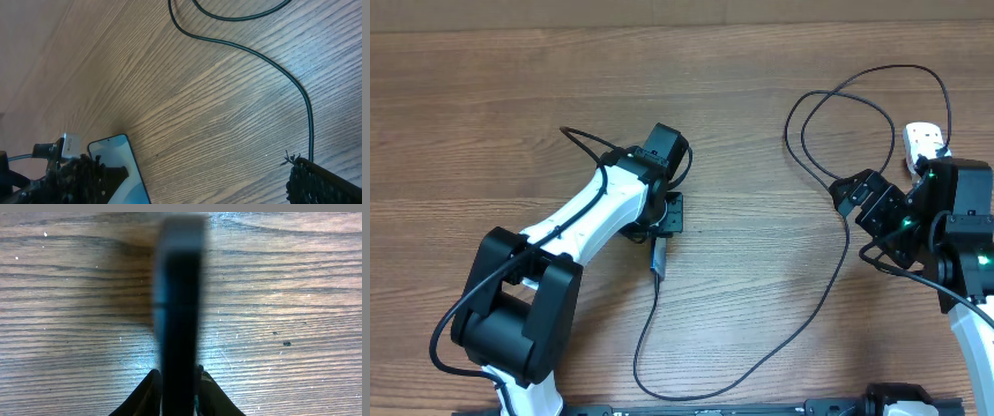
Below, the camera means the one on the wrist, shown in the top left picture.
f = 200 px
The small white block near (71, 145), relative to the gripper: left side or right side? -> Left
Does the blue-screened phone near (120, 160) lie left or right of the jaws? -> Left
